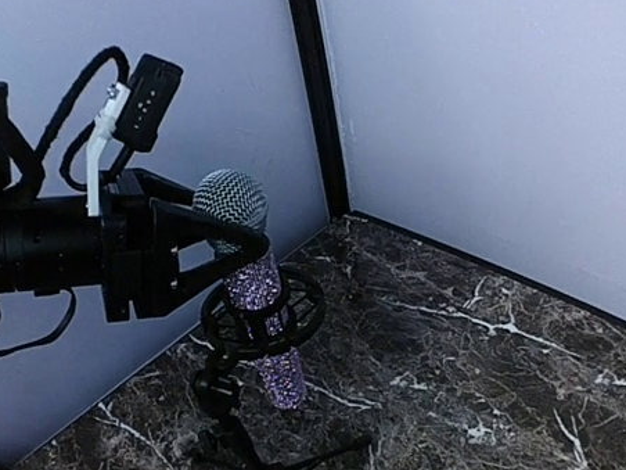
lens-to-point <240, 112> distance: 67 cm
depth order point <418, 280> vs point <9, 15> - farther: point <418, 280>
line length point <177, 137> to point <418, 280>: 39 cm
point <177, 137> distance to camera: 61 cm
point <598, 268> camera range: 55 cm
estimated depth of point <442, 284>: 65 cm
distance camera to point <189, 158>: 63 cm
